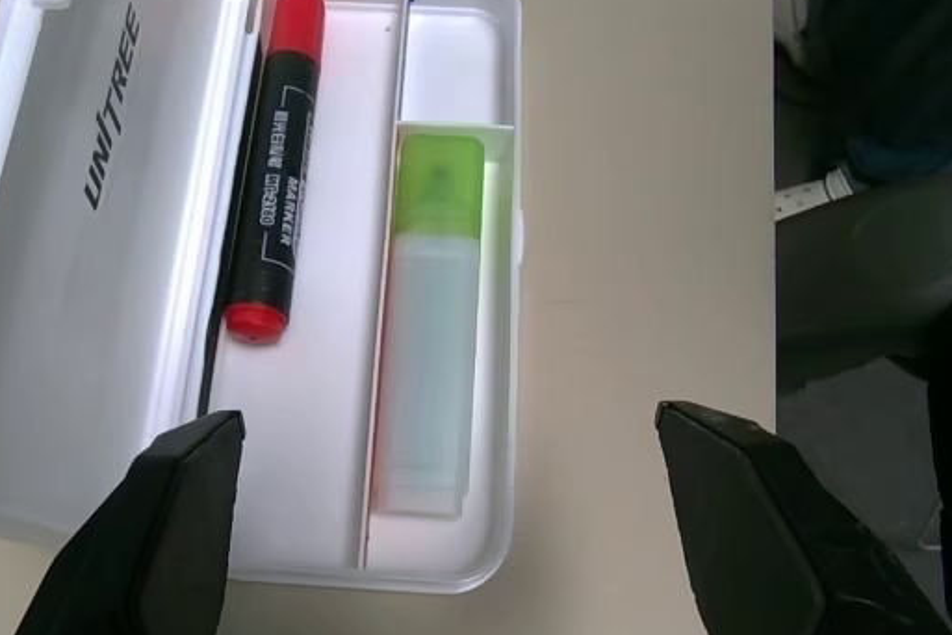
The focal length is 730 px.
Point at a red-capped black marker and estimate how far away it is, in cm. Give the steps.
Location: (281, 169)
Edge pixels: (249, 161), (304, 167)
Span in pixels = √((304 − 249)² + (167 − 161)²) = 55 px
Physical span ≈ 1.6 cm
Depth = focal length × physical span / span in pixels = 730 × 1.6 / 55 = 21.2 cm
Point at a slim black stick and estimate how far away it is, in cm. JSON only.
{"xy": [234, 238], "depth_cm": 20.6}
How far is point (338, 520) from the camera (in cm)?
18.9
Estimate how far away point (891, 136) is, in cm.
95.6
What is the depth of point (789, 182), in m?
1.038
